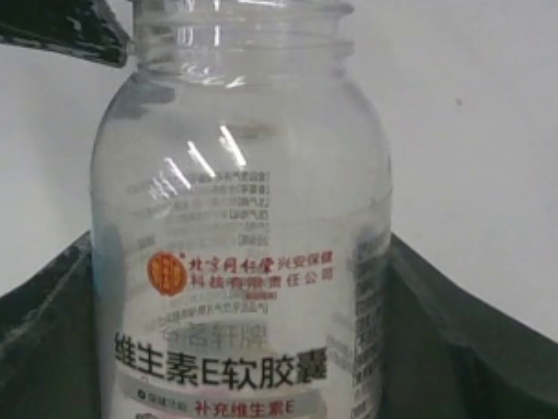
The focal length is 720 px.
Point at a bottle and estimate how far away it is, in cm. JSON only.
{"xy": [239, 339], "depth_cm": 10.5}
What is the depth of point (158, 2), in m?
0.107
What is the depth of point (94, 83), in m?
0.540
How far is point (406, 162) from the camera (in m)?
0.480
